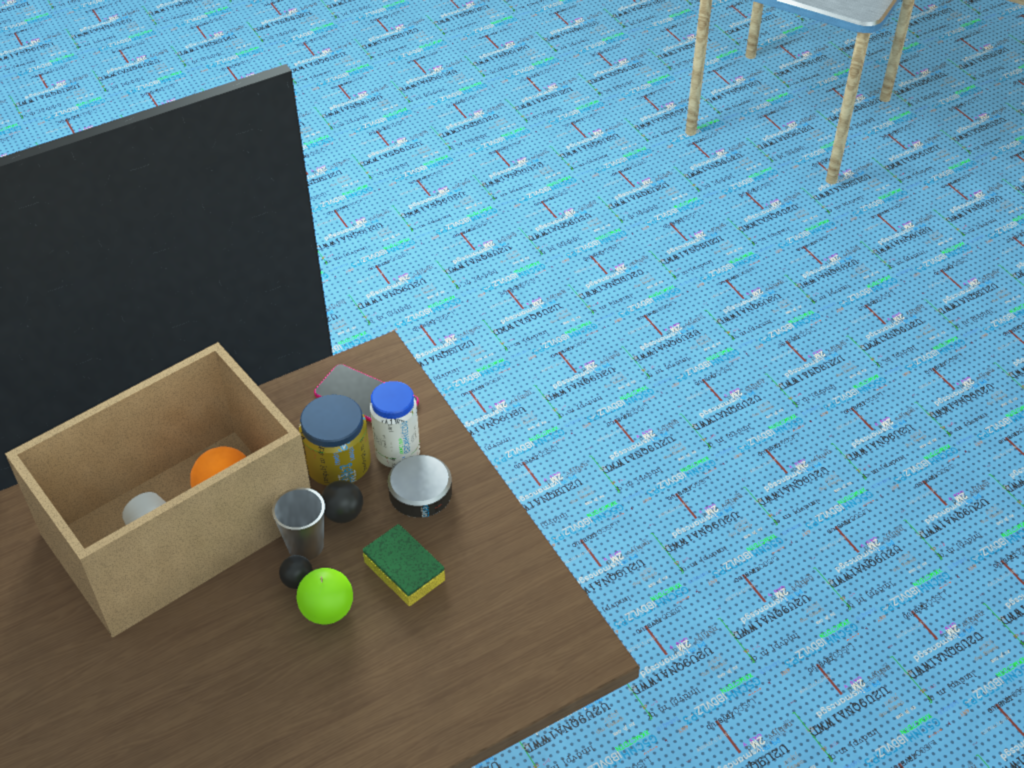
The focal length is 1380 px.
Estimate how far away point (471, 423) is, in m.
2.88
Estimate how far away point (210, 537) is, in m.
1.72
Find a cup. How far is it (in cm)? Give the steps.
Position in the image: (301, 521)
Edge pixels: (297, 554), (299, 488)
Apparent span = √((299 - 297)² + (554 - 488)²) = 66 px
Physical span ≈ 8.4 cm
Depth = focal length × physical span / apparent span = 1380 × 8.4 / 66 = 175.6 cm
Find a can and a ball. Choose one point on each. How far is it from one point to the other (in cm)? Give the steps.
Can: at (420, 486), depth ≈ 182.8 cm
Ball: at (342, 501), depth ≈ 179.2 cm
Gap in the image plane ≈ 10.0 cm
Depth gap = 182.8 - 179.2 = 3.6 cm
Straight-line distance = √(gap in the image plane² + depth gap²) = √(10.0² + 3.6²) = 10.6 cm
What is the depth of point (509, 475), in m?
2.79
